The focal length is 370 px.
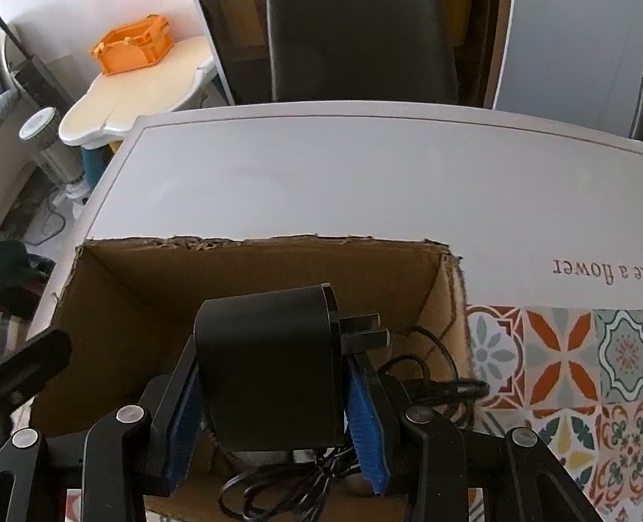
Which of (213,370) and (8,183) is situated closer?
(213,370)

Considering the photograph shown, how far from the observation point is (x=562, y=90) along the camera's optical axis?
2.517ft

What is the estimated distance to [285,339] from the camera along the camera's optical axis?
99 millimetres

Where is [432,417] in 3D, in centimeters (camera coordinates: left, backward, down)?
(-2.7, -7.7, 3.6)

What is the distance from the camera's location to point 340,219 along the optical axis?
15.08 inches

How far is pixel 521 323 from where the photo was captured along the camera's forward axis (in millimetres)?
306

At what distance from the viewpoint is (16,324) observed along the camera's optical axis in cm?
38.1

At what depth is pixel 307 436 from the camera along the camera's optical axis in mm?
106

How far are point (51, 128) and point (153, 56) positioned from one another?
0.481 metres

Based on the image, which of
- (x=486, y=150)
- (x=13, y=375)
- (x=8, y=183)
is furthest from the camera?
(x=8, y=183)

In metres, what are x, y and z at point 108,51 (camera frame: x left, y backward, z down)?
(0.780, -1.040, -0.800)

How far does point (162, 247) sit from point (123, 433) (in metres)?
0.151

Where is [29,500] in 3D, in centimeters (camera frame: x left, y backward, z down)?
(5.2, -4.0, 4.6)

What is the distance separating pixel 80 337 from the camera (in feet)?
0.655

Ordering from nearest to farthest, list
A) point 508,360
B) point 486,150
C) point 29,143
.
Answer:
point 508,360 < point 486,150 < point 29,143

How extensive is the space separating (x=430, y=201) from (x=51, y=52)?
1.888m

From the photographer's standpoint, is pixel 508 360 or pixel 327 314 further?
pixel 508 360

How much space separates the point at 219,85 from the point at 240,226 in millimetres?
969

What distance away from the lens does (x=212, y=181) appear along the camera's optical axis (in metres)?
0.430

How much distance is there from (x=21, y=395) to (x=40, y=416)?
100 millimetres

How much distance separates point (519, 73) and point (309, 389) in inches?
39.83

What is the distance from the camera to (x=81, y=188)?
51.51 inches

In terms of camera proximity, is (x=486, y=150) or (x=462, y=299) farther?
(x=486, y=150)
